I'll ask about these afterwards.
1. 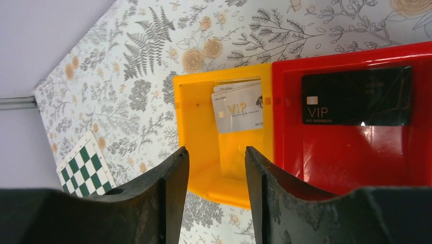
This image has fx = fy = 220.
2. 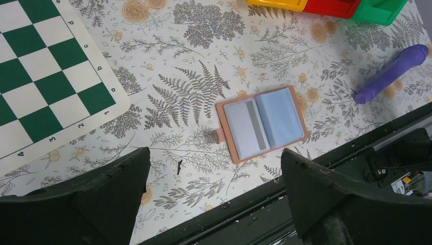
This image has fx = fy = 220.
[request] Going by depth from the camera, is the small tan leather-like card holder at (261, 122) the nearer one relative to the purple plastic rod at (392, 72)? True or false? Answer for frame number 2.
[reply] true
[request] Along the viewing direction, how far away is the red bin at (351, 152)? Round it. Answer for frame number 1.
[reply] approximately 24 centimetres
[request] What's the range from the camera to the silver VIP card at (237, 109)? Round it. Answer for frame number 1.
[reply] approximately 29 centimetres
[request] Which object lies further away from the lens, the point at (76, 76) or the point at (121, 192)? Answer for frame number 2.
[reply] the point at (76, 76)
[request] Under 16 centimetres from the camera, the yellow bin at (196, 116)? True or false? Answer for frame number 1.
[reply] false
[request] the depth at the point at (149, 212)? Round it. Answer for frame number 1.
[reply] approximately 7 centimetres
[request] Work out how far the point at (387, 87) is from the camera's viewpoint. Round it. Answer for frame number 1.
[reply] approximately 20 centimetres
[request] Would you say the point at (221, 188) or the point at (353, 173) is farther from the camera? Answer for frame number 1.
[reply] the point at (221, 188)
